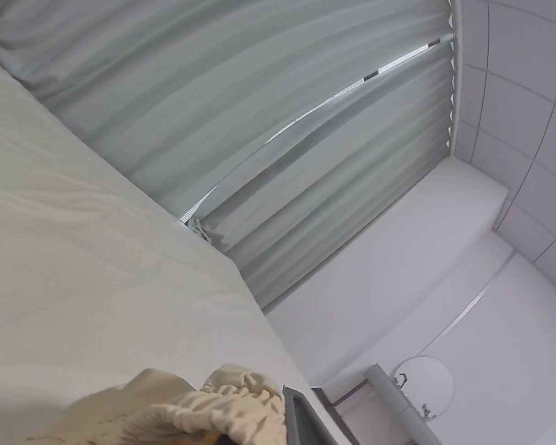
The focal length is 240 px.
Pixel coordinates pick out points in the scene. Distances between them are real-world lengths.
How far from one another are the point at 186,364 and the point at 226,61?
3.841ft

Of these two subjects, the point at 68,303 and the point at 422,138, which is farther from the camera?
the point at 422,138

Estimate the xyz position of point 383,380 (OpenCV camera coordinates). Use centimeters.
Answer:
(99.3, 140.1, 175.9)

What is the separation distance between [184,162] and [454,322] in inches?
111.25

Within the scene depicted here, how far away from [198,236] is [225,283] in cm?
39.6

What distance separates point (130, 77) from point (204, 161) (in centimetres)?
53.5

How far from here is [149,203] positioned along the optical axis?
1049 mm

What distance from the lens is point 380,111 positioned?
1545 mm

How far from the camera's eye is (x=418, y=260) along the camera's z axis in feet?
6.582

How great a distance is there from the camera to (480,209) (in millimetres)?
1999

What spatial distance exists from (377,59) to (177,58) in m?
1.184

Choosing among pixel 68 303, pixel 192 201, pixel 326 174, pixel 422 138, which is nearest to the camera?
pixel 68 303

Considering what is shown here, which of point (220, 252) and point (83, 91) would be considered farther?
point (220, 252)

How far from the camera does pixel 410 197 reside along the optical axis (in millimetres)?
2336

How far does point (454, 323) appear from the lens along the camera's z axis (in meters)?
2.016

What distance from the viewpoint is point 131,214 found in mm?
765

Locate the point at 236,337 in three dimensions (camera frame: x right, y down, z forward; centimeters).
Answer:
(-14.8, 40.3, 76.5)

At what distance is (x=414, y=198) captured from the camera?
7.604 ft

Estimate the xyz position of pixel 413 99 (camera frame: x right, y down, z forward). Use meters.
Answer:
(1.043, -0.995, 1.645)

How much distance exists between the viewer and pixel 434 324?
208.5 cm

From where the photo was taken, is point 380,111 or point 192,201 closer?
point 192,201

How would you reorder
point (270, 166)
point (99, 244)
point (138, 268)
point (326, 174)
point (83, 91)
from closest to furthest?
1. point (99, 244)
2. point (138, 268)
3. point (83, 91)
4. point (270, 166)
5. point (326, 174)

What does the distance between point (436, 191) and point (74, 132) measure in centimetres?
291.2
